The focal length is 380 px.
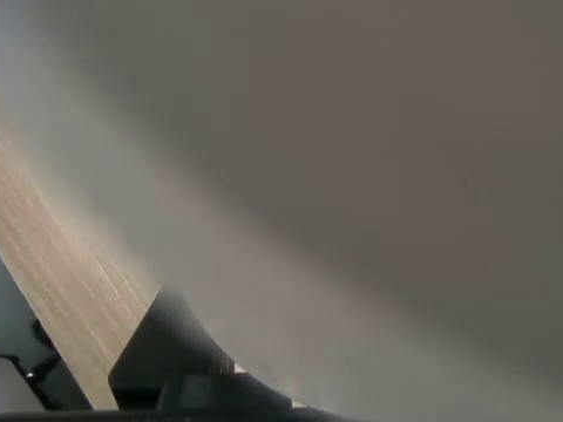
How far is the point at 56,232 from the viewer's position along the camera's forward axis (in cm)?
42.1

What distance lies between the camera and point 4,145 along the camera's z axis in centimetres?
45.5

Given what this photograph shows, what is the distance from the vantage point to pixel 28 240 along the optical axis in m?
0.408

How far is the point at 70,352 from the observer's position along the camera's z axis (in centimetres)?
36.5

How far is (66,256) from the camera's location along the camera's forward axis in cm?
41.0

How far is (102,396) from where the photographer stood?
351 millimetres

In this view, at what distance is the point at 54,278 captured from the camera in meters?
0.395

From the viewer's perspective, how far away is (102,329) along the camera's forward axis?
383 millimetres

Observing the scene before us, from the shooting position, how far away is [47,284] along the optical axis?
15.36 inches
